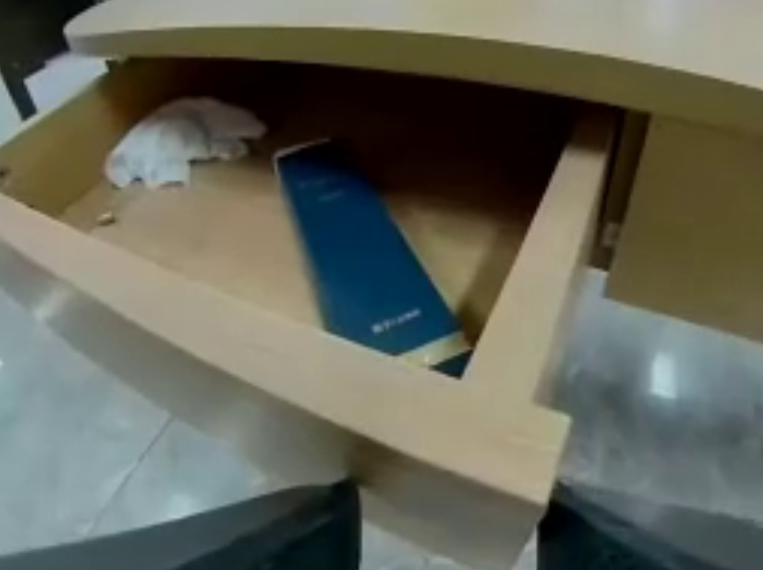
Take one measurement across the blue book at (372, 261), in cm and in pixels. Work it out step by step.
Real size ≈ 4.3 cm
Endpoints: (318, 296), (405, 241)
Size in pixels = √((405 - 318)² + (296 - 241)²) = 103 px
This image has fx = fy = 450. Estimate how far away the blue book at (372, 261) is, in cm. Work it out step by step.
Distance from the camera = focal length · real size / size in pixels = 450 · 4.3 / 103 = 18.8 cm
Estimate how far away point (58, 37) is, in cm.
120.7
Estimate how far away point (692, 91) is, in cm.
12.2
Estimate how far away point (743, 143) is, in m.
0.128
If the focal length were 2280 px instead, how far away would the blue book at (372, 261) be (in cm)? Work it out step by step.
Distance from the camera = focal length · real size / size in pixels = 2280 · 4.3 / 103 = 95.2 cm
